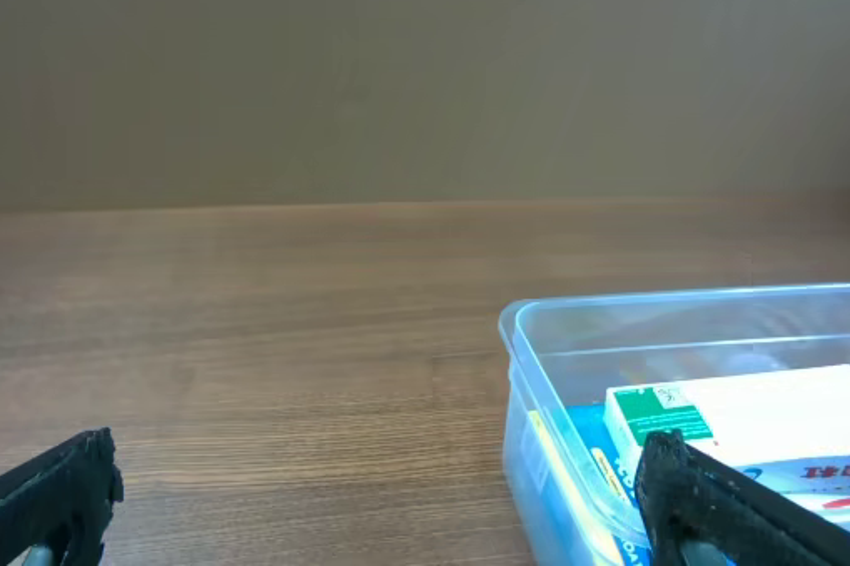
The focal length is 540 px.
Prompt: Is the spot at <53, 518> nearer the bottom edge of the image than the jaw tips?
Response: yes

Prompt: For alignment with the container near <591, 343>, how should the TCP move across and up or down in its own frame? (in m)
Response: right: 0.11 m, down: 0.09 m

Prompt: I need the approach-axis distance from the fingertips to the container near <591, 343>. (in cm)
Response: 17 cm

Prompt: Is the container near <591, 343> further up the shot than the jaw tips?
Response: yes

